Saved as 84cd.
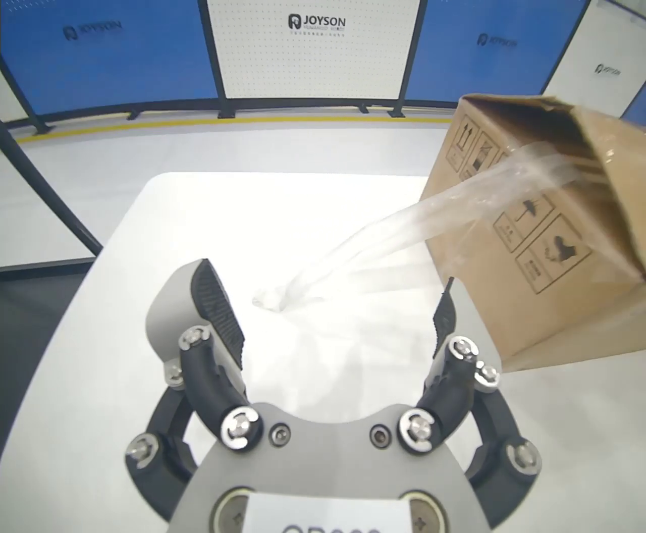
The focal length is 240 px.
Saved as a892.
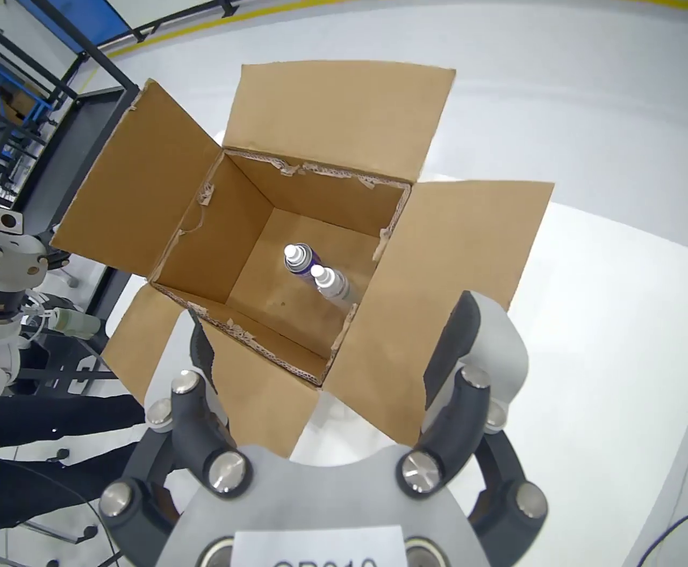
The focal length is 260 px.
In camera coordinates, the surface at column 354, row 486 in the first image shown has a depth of 0.050 m.
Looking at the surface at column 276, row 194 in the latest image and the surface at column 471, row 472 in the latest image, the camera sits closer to the surface at column 471, row 472 in the latest image.
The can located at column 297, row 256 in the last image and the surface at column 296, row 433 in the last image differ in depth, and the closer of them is the surface at column 296, row 433 in the last image.
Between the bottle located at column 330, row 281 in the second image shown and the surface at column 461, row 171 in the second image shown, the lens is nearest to the bottle located at column 330, row 281 in the second image shown.
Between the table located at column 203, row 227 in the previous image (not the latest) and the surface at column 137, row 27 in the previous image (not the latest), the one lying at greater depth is the surface at column 137, row 27 in the previous image (not the latest).
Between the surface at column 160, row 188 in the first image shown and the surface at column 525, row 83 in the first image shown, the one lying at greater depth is the surface at column 525, row 83 in the first image shown.
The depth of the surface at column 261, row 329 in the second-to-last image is 0.250 m.
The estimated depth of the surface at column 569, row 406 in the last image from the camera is 0.302 m.
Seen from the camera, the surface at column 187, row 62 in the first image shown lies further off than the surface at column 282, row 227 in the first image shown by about 1.225 m.
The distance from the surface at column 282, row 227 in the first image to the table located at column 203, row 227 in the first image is 0.110 m.
